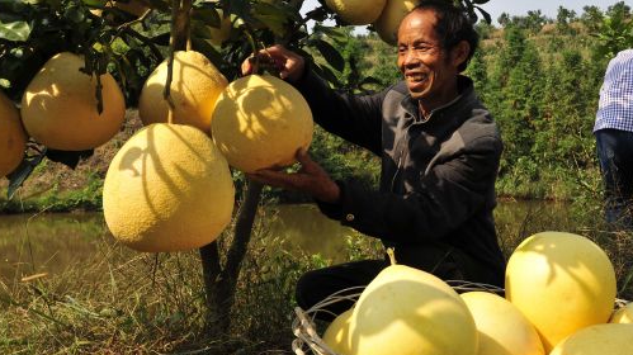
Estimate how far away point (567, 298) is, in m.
1.373
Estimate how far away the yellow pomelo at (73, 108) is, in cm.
123.6
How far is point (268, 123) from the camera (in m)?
1.169
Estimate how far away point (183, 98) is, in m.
1.217
